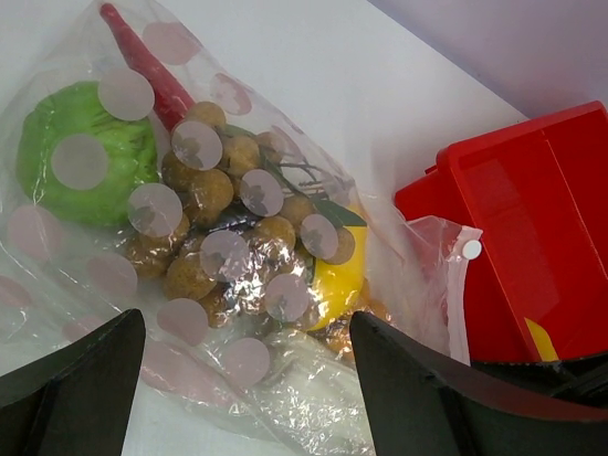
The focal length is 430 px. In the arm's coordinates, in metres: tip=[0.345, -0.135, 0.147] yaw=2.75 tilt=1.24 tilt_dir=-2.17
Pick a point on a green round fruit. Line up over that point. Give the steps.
Green round fruit: at (83, 149)
Where the gripper would land: (159, 352)
Error right in the picture: about -0.055 m
Error up in the picture: about 0.086 m
Picture right, in the arm's axes = (cos(yaw), sin(yaw)) = (cos(2.75), sin(2.75)) = (-0.924, 0.382)
Picture up, in the arm's axes = (-sin(yaw), cos(yaw)) = (-0.382, -0.924)
Move = error right * picture right + error up * picture up = -0.055 * (-0.924, 0.382) + 0.086 * (-0.382, -0.924) = (0.018, -0.100) m
Goal = tip + move = (0.345, -0.135) + (0.018, -0.100) = (0.363, -0.235) m
Distance to move = sqrt(0.018^2 + (-0.100)^2) = 0.102 m
Lined up already (within 0.02 m)? 0.102 >= 0.02, so no
